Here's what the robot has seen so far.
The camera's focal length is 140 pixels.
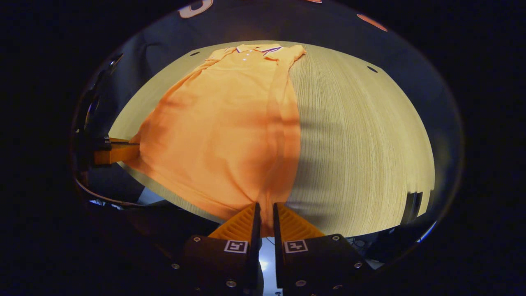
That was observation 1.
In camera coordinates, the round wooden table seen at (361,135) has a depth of 163 millimeters.
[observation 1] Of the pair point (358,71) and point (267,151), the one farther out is point (358,71).
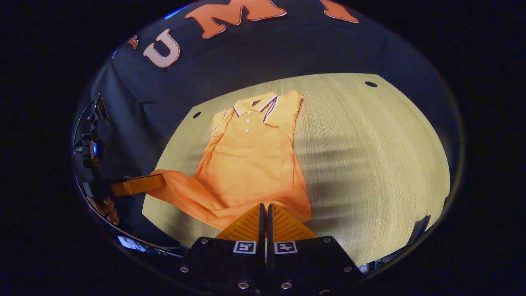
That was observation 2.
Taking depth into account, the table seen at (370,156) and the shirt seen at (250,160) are 254 millimeters apart.
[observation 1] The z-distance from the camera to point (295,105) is 190 millimeters.
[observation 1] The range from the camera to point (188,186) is 144 millimeters.
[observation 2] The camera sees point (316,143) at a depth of 264 millimeters.
